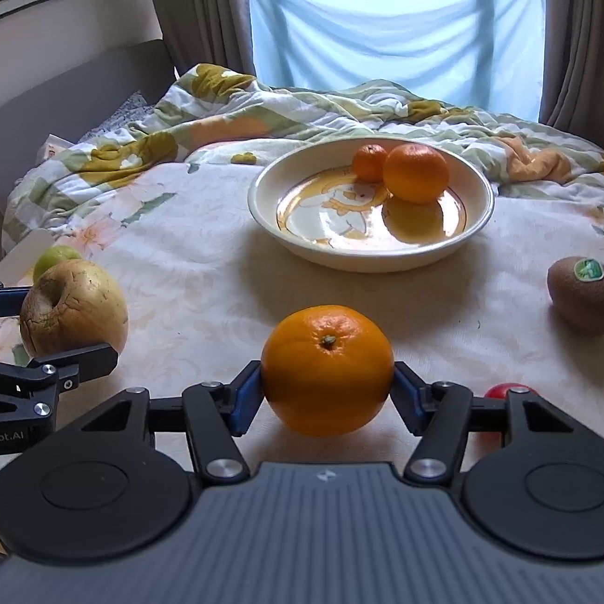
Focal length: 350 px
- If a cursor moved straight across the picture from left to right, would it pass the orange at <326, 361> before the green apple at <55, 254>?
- no
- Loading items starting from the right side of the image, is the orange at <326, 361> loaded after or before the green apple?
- before
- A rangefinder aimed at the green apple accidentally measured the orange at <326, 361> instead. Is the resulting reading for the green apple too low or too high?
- too low
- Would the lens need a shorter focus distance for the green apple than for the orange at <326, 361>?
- no
